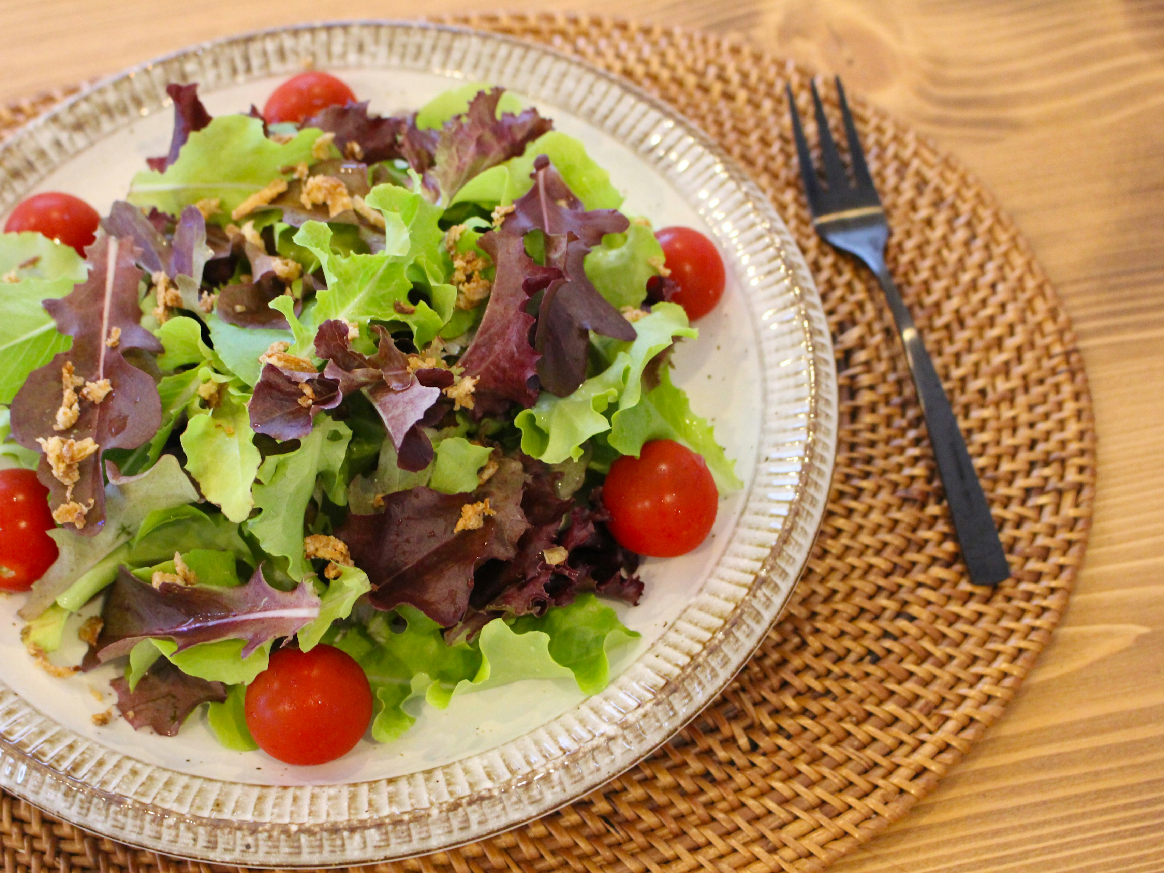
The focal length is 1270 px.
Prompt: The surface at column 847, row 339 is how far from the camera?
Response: 13.4in

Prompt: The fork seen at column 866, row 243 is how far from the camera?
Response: 13.8in

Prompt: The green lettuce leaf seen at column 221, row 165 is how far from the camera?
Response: 12.6in

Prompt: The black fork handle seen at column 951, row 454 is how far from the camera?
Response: 12.5in

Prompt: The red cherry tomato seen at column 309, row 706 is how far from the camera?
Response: 10.6in

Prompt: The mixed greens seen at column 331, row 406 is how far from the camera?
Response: 10.7in

